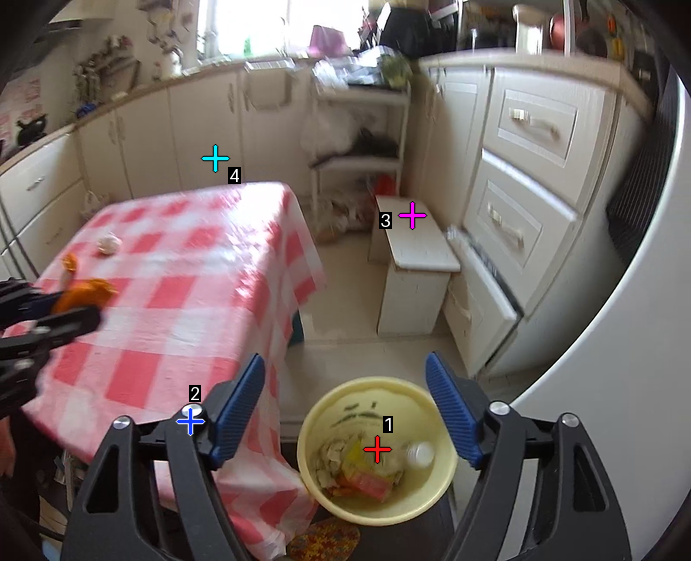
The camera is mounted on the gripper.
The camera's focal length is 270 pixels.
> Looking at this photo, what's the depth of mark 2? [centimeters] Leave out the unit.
6.3
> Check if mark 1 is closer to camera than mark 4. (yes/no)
yes
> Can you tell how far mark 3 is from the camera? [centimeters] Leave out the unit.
76.4
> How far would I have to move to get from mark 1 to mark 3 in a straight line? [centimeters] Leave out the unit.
63.7
